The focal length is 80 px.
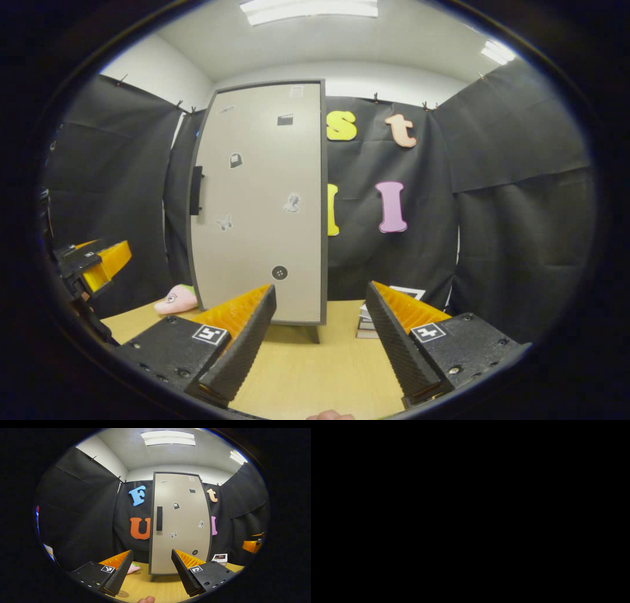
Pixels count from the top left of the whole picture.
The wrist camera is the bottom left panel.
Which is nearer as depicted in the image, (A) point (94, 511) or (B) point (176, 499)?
(B) point (176, 499)

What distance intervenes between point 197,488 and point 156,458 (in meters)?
1.75

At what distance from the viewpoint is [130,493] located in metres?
1.03

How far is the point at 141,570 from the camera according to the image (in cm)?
54.0

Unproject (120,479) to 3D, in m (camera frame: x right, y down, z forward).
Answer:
(-0.564, -0.678, 1.030)

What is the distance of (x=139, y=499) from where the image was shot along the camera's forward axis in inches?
39.52

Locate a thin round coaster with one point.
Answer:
(123, 594)

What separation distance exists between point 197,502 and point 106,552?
42.51 inches

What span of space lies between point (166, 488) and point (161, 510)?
0.18 meters

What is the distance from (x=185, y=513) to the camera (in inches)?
16.01

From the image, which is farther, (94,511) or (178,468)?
(178,468)

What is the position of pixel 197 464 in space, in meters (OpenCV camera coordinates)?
(1.146, -1.589, 1.403)

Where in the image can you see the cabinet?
(181,525)

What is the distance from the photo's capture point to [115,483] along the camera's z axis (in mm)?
924

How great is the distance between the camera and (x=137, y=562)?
0.75 metres

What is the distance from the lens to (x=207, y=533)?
14.25 inches

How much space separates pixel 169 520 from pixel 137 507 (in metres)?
0.66

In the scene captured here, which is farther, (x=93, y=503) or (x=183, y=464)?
(x=183, y=464)

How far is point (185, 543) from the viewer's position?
1.204 ft

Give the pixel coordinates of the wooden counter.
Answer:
(155, 586)
